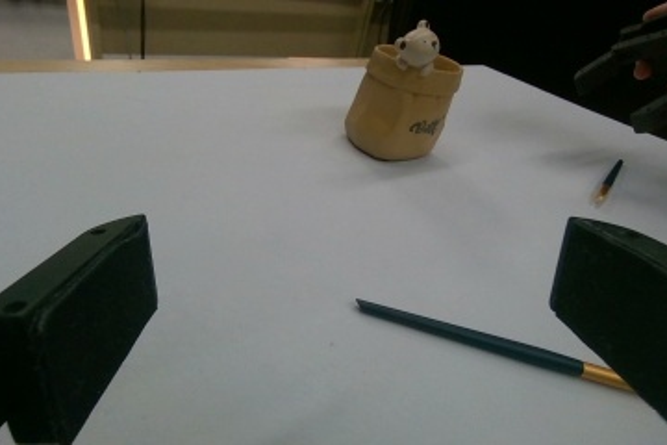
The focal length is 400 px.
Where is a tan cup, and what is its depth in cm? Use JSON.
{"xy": [393, 125], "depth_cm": 31.4}
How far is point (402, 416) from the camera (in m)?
0.159
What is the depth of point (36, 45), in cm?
218.9
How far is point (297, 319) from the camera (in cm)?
18.8
